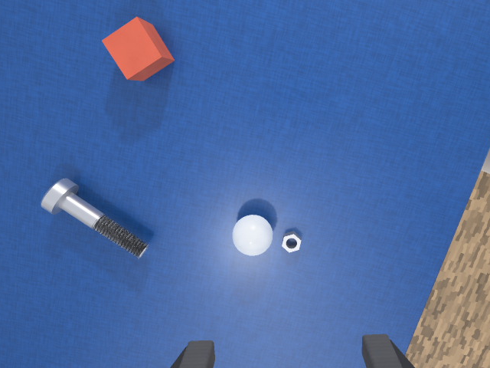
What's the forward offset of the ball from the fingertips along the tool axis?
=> 10.0 inches
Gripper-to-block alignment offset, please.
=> left by 5.1 inches and up by 4.6 inches
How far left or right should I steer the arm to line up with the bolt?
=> left by 7.9 inches
